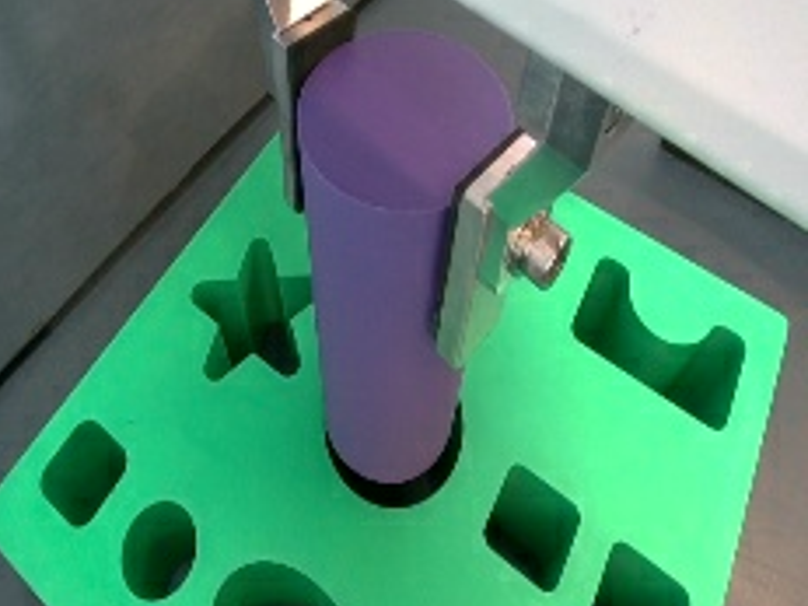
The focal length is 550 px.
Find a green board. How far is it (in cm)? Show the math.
Pixel: (162, 404)
Edges: (53, 419), (728, 578)
Size in pixels = sqrt((728 - 53)^2 + (578 - 419)^2) = 693 px
Physical size: about 24.7 cm
Depth = focal length * physical size / size in pixels = 550 * 24.7 / 693 = 19.6 cm
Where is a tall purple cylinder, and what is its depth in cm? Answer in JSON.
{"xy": [386, 264], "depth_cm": 13.0}
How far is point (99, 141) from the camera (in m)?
0.294
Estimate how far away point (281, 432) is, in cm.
20.7
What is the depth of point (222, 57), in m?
0.330
